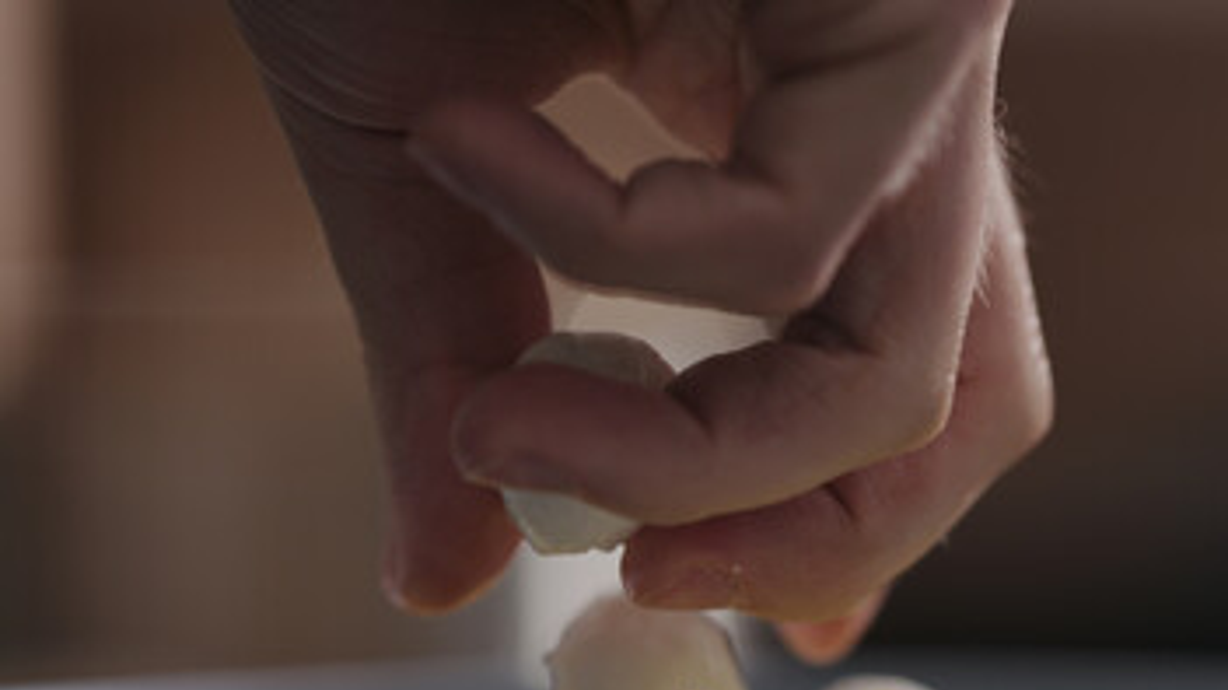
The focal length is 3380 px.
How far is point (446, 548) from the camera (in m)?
0.39
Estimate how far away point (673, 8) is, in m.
0.41
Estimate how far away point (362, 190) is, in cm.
38.8
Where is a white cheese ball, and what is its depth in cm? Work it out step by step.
Position in the image: (561, 509)
Edge pixels: (558, 551), (610, 334)
Size in pixels = sqrt((610 - 558)^2 + (551 - 334)^2) = 223 px
Physical size ≈ 2.4 cm
Depth = focal length * physical size / size in pixels = 3380 * 2.4 / 223 = 36.4 cm
